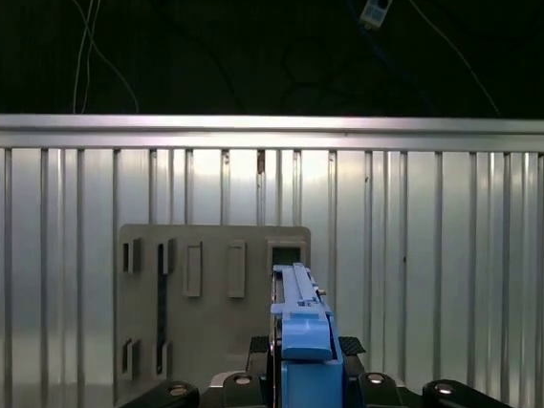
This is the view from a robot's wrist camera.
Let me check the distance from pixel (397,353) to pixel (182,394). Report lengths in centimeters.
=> 37.1
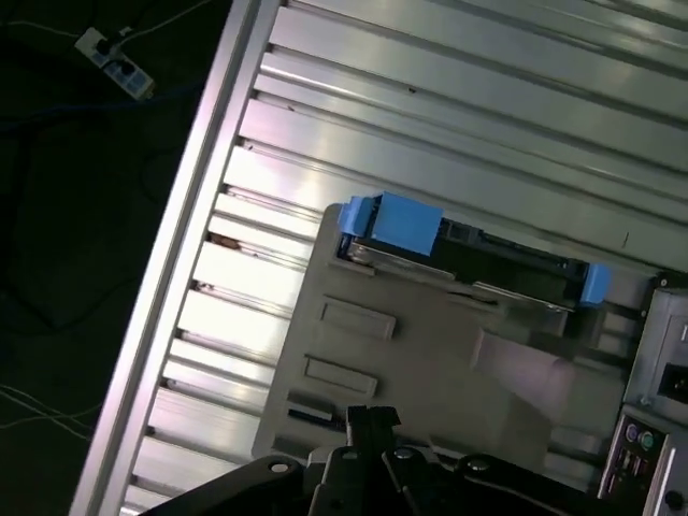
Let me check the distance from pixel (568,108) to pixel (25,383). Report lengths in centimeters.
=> 138.8
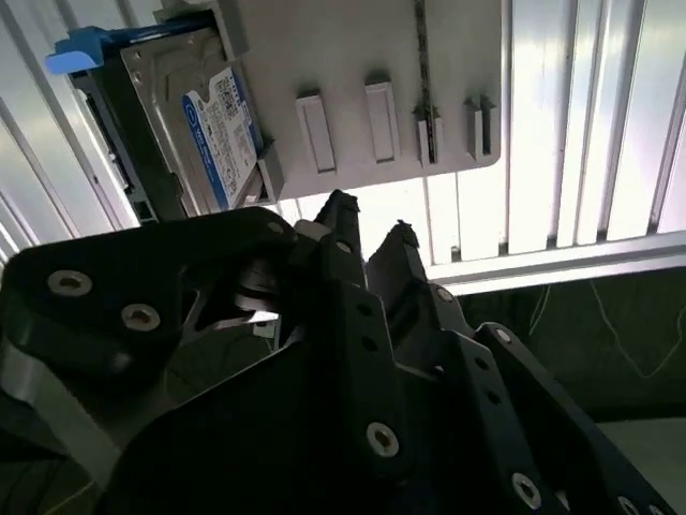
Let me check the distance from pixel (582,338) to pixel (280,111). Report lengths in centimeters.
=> 151.2
